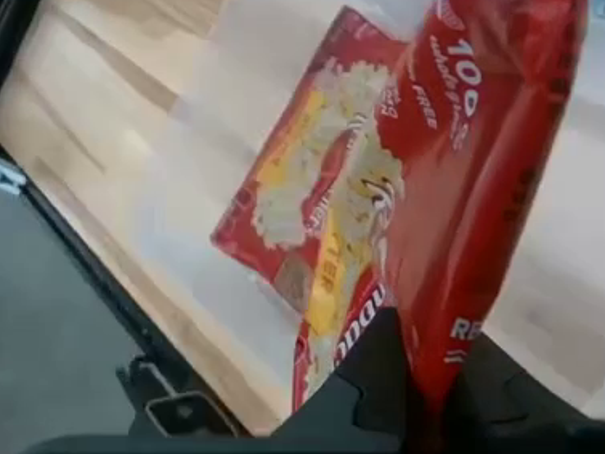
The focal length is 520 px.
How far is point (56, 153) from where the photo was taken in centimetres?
48.6

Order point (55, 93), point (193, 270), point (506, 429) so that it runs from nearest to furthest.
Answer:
1. point (506, 429)
2. point (193, 270)
3. point (55, 93)

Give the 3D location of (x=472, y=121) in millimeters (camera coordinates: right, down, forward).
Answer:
(25, -16, 75)

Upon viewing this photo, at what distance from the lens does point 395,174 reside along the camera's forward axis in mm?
108

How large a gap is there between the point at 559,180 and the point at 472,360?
0.494 feet

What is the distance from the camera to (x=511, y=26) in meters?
0.067

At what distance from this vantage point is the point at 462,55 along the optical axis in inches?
3.12

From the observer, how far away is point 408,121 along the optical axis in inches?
3.95

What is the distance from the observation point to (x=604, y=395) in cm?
17.4

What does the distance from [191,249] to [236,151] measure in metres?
0.074

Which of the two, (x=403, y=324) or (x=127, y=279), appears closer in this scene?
(x=403, y=324)

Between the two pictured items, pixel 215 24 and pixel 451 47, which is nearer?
pixel 451 47

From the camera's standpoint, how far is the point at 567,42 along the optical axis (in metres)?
0.060

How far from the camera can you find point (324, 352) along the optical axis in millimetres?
138

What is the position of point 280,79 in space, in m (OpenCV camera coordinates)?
(-0.014, -0.096, 0.347)

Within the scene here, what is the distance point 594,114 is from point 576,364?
9.7 centimetres

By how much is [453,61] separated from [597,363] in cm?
14.7
